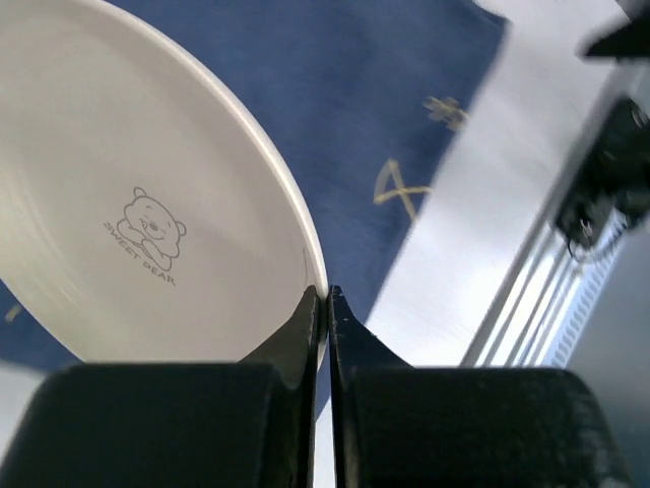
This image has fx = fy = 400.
depth at the white plate near (132,203) - 174 millimeters
depth gap the spot at pixel (469,49) vs the spot at pixel (99,301) - 215 millimeters
straight-line distance the spot at pixel (615,133) to the spot at pixel (423,15) - 292 millimeters
depth reading for the spot at pixel (12,246) - 191 millimeters
viewer distance to the spot at pixel (278,209) - 147 millimeters
the spot at pixel (615,133) camera distance - 489 millimeters
the spot at pixel (423,15) depth from viewpoint - 402 millimeters
sensor-to-spot at pixel (540,77) distance - 461 millimeters
